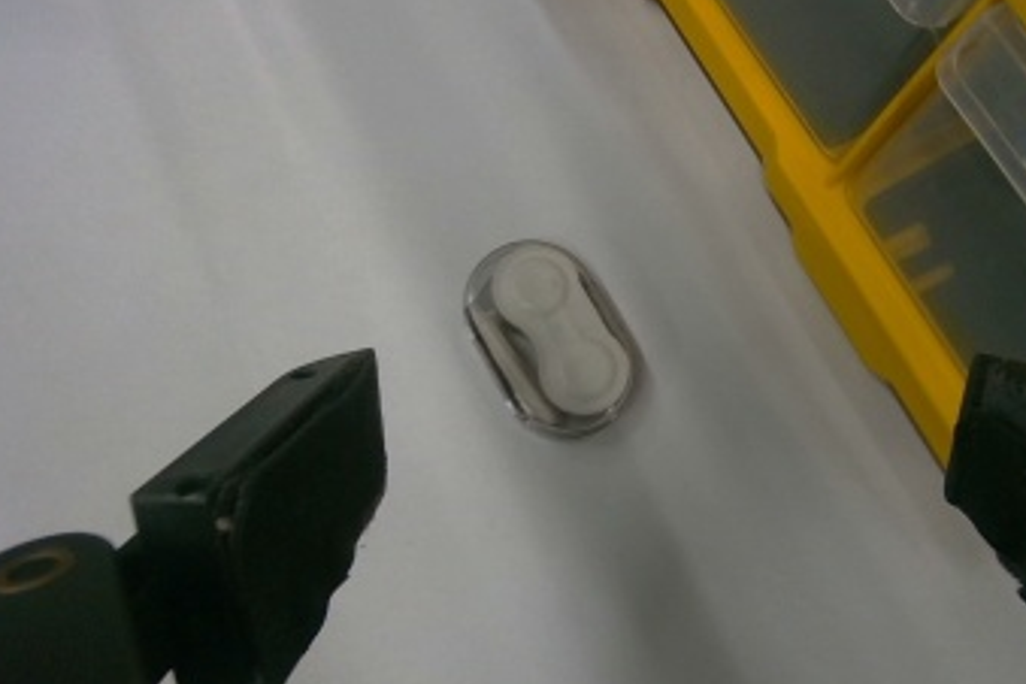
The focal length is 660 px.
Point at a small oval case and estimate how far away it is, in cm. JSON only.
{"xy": [552, 337], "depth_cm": 20.1}
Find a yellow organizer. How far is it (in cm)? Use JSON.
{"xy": [867, 310], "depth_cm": 21.0}
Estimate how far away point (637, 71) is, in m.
0.249
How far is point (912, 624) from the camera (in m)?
0.205
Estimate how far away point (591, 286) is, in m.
0.207
